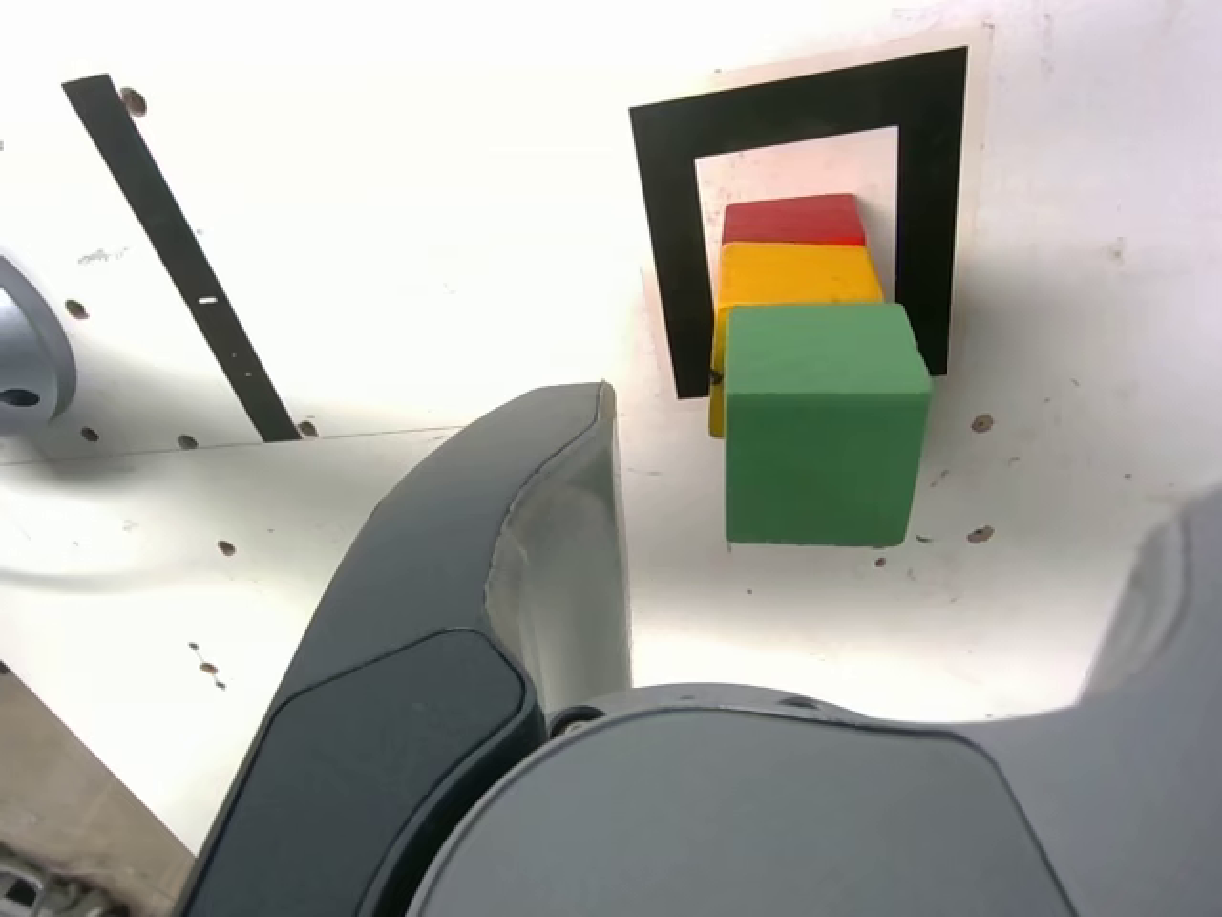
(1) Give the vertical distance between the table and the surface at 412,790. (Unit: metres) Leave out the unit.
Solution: 0.218
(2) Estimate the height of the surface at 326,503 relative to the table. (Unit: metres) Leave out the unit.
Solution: 0.000
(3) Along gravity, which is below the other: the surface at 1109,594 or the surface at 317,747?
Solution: surface at 1109,594
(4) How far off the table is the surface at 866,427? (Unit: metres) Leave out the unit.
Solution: 0.126
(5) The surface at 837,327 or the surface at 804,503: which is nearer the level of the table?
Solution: surface at 837,327
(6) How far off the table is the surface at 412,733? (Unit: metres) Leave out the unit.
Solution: 0.213
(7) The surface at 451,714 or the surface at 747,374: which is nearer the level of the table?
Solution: surface at 747,374
